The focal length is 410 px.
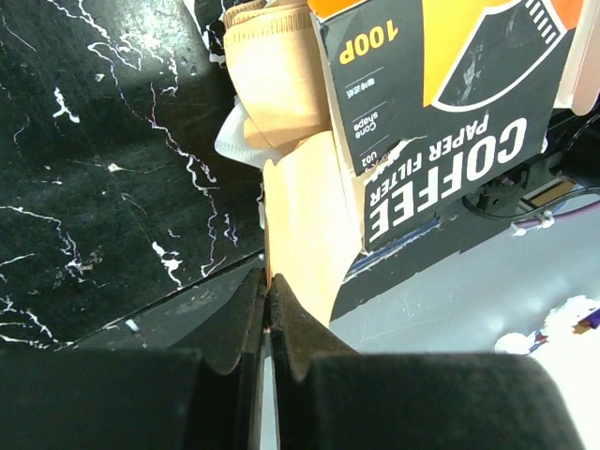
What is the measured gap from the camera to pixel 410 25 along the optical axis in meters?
0.156

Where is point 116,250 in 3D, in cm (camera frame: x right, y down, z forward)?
(-10.1, 1.4, 21.6)

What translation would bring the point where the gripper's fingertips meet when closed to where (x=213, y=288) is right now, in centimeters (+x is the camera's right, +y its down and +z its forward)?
(-4.7, 2.4, 12.4)

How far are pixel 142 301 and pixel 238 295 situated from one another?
16.0cm

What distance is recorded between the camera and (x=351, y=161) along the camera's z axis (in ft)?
0.588

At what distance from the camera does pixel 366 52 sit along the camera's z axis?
15.3cm

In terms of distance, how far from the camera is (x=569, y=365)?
1114mm

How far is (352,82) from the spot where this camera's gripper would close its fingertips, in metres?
0.081

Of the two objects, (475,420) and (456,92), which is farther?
(456,92)

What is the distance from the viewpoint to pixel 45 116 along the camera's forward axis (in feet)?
0.529

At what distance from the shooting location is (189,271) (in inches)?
9.87

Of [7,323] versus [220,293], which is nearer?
[7,323]

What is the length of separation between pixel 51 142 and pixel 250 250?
0.134m

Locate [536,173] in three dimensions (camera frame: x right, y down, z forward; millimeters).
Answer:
(205, -44, 363)

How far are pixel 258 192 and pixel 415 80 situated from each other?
10.8 cm

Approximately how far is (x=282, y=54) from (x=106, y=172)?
0.099 m

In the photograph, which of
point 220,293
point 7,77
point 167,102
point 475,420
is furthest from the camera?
point 220,293

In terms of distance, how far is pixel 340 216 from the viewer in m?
0.191

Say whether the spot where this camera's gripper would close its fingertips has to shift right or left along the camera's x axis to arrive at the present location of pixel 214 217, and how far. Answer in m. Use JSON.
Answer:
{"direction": "left", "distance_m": 0.038}

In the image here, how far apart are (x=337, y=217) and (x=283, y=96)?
5.9 centimetres

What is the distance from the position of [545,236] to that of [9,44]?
522 millimetres

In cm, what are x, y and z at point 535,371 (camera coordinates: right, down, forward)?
(1.9, 1.2, 3.4)

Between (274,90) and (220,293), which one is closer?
(274,90)

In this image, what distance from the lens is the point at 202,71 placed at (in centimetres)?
18.2

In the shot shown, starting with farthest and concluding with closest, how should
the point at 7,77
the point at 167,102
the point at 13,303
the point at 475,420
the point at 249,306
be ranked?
1. the point at 13,303
2. the point at 167,102
3. the point at 7,77
4. the point at 249,306
5. the point at 475,420

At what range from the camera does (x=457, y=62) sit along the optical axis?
0.178 meters

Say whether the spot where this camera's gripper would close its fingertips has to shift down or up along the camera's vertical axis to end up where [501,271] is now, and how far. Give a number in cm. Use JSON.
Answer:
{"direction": "down", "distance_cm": 3.5}
